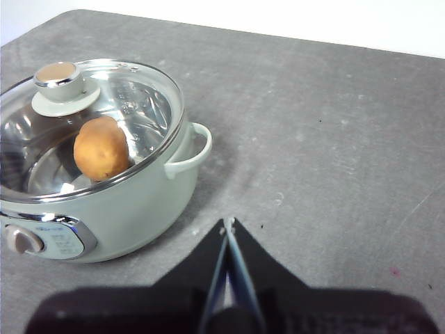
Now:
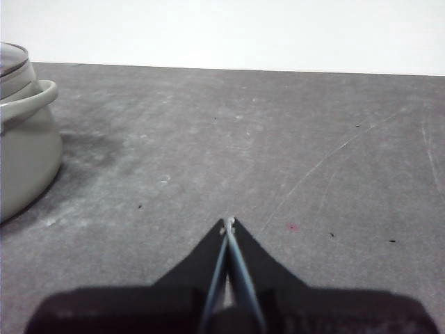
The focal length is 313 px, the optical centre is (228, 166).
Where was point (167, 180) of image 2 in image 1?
[281, 199]
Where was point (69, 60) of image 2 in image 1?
[169, 18]
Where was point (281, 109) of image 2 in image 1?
[388, 115]
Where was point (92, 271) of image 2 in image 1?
hidden
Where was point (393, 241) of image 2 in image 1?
out of view
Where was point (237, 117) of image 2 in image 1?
[342, 122]
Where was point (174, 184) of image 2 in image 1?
[288, 204]
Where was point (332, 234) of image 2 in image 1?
[430, 286]
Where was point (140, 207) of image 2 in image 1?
[262, 226]
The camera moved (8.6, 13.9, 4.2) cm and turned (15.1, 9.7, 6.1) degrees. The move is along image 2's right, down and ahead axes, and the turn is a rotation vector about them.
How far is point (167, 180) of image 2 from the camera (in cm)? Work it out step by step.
Same point in image 1: (281, 199)
Lens distortion: small
Corrected for the turn = (281, 199) rotated by (-15.1, -9.7, -6.1) degrees = (237, 282)
Shift in y = 282 − 180 = 102 px
Pixels from centre = 282 − 166 = 116 px
Depth = (focal length × move down − pixels from centre × move ahead) ÷ shift = (313 × 13.9 − 116 × 4.2) ÷ 102 = (4350.7 − 487.2) ÷ 102 = 3863.5 ÷ 102 = 37.9 cm
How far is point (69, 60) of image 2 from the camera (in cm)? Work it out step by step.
Same point in image 1: (169, 18)
Lens distortion: small
Corrected for the turn = (169, 18) rotated by (-15.1, -9.7, -6.1) degrees = (108, 114)
Shift in y = 114 − 60 = 54 px
Pixels from centre = 114 − 166 = -52 px
Depth = (focal length × move down − pixels from centre × move ahead) ÷ shift = (313 × 13.9 − (-52) × 4.2) ÷ 54 = (4350.7 − (-218.4)) ÷ 54 = 4569.1 ÷ 54 = 84.6 cm
